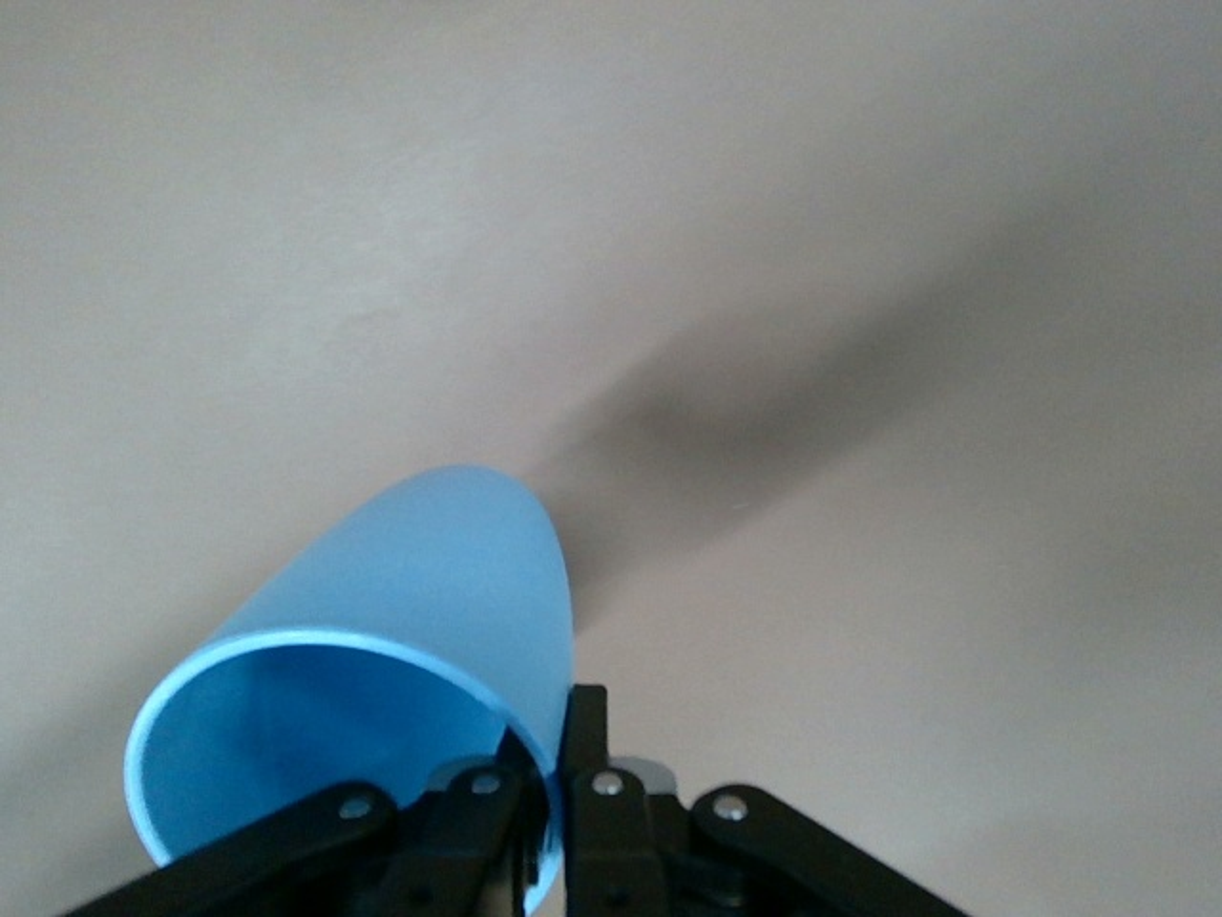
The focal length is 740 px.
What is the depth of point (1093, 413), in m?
0.36
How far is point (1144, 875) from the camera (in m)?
0.45
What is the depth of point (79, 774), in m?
0.44
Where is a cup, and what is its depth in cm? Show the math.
Location: (413, 635)
Edges: (195, 651), (565, 695)
Size in pixels = sqrt((565 - 195)**2 + (695 - 651)**2) = 373 px
True size ~ 6.4 cm
Depth = focal length * true size / size in pixels = 740 * 6.4 / 373 = 12.7 cm
